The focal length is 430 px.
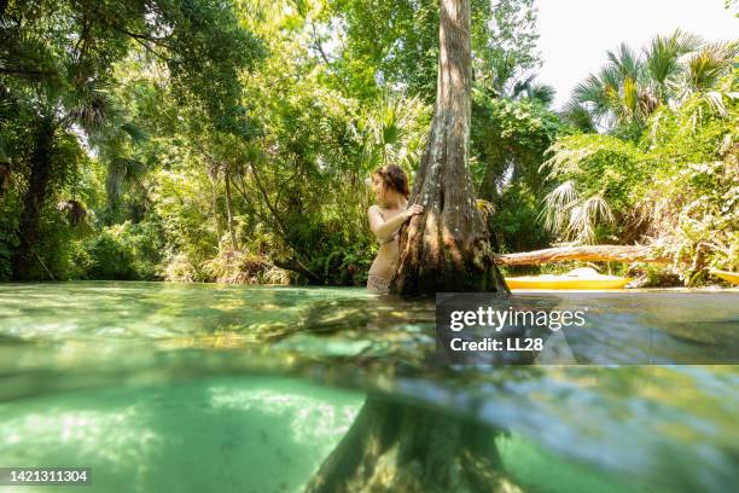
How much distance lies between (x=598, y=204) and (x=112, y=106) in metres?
12.4

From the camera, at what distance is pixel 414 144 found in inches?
397

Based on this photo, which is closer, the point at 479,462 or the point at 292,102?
the point at 479,462

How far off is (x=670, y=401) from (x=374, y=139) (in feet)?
29.7

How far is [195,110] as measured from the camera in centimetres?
888

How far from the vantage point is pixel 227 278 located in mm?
11539

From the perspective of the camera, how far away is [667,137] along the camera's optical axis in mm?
9633

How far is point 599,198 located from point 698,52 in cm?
776

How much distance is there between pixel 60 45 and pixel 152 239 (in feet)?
35.5

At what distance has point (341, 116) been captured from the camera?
10336 mm

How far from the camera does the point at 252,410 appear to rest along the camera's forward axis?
3.62 feet

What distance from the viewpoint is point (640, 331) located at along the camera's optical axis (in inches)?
84.8

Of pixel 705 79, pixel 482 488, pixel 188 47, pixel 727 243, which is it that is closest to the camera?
pixel 482 488

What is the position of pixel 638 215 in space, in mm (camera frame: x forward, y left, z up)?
(11414, -7149, 819)

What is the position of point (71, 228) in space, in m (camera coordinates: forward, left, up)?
(10.54, 7.31, 0.43)

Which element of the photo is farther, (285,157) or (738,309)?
(285,157)

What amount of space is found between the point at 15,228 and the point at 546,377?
11712mm

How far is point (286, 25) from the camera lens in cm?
918

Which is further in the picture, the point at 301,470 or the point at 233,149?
the point at 233,149

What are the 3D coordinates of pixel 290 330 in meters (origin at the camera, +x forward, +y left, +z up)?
(2.19, 0.40, -0.43)

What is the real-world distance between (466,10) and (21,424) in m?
5.03

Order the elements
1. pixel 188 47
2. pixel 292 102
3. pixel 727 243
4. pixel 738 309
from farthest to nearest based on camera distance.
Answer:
pixel 292 102 → pixel 188 47 → pixel 727 243 → pixel 738 309

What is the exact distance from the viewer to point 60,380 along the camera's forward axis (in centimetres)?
128
